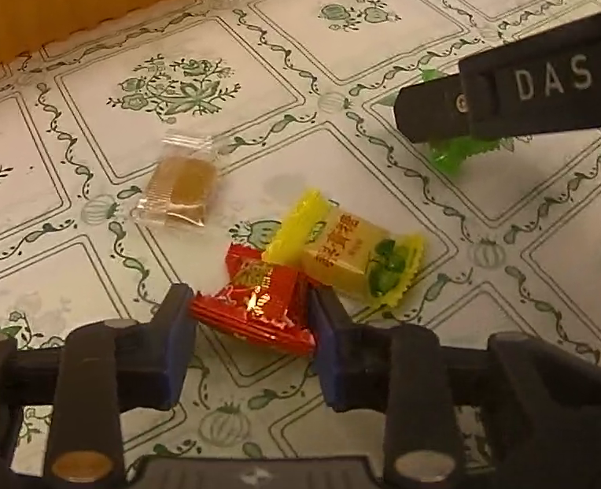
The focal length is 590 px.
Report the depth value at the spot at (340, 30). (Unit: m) 0.261m.
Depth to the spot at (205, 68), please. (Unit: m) 0.240m.
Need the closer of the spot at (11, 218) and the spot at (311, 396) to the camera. The spot at (311, 396).
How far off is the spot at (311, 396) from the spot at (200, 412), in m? 0.031m.
